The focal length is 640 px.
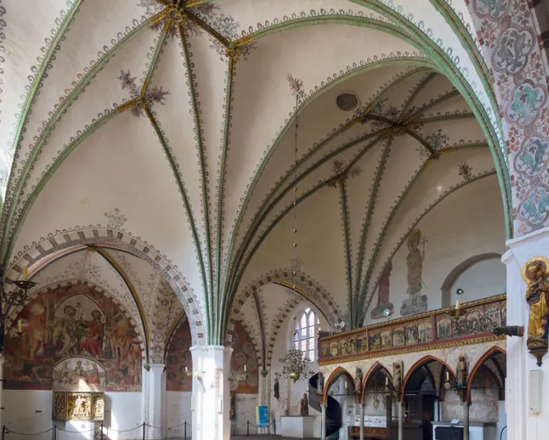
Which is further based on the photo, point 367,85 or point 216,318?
point 216,318

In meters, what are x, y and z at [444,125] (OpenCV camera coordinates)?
(4.81, -2.67, 17.87)

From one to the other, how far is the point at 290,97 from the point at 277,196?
397 centimetres

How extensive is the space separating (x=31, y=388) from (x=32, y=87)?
15386 millimetres

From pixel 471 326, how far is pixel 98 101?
10.6 meters

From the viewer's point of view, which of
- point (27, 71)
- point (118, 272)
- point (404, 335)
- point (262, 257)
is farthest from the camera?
point (118, 272)

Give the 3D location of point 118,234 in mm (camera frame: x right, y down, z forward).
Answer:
(-4468, 426, 18652)

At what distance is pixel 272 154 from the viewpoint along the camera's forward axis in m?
16.8

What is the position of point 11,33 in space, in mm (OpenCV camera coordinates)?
(-5408, -3857, 13600)

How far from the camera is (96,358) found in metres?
27.4

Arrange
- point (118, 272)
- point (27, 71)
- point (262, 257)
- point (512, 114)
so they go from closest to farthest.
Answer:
point (512, 114) < point (27, 71) < point (262, 257) < point (118, 272)

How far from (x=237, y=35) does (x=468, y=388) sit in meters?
10.2

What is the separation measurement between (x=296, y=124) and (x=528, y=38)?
28.6 feet

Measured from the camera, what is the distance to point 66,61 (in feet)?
47.4

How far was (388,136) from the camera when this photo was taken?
18.3 m

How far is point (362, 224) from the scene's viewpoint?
839 inches

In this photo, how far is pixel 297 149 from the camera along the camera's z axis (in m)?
17.5

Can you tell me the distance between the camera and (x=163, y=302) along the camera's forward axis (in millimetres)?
27482

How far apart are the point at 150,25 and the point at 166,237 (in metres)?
6.93

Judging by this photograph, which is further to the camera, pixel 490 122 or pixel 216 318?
pixel 216 318

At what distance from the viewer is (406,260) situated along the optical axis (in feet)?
71.4

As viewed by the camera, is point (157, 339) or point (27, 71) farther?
point (157, 339)

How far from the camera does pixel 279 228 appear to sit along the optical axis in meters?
22.1
